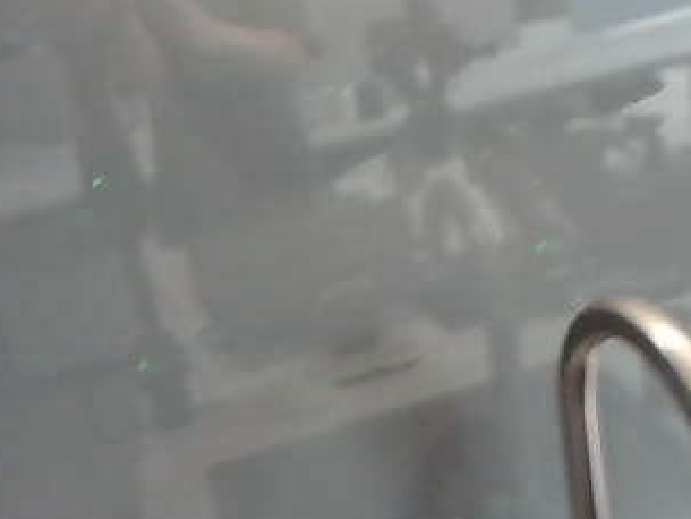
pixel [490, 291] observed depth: 696 mm.
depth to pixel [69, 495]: 667 mm.
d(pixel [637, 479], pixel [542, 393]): 127 mm.
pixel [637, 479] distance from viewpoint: 791 mm.
